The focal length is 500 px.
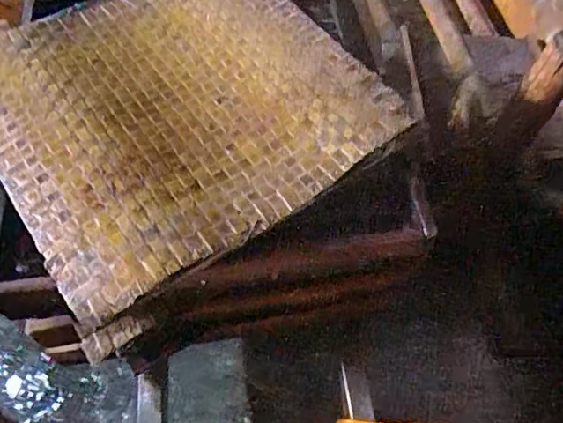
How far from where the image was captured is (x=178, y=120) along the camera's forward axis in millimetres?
684

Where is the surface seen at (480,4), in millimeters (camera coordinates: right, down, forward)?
(792, -822, 1971)

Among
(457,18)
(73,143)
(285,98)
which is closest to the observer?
(73,143)

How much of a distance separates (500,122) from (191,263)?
27.06 inches

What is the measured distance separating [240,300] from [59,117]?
0.352 m

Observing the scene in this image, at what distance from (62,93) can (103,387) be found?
870 millimetres

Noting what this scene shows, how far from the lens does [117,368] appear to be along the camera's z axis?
4.246 ft

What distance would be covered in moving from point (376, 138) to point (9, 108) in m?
0.486

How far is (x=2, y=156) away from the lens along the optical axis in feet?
2.065

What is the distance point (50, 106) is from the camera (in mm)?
665

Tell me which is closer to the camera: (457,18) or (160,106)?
(160,106)

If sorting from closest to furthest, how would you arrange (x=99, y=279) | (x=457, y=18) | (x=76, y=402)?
(x=99, y=279), (x=76, y=402), (x=457, y=18)

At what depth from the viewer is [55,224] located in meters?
0.584

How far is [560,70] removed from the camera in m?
0.789

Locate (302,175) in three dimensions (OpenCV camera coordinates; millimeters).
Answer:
(27, -46, 650)

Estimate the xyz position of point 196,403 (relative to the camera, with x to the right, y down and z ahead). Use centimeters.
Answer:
(-21.4, 47.8, 128.1)

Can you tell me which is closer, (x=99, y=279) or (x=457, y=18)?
(x=99, y=279)

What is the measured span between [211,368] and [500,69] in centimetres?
119.9

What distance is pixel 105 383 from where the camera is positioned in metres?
1.287

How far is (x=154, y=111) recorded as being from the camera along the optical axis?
2.235 ft

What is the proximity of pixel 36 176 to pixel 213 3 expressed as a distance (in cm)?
37.9

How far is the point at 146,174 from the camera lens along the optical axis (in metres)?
0.617

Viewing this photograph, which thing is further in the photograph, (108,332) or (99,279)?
(108,332)
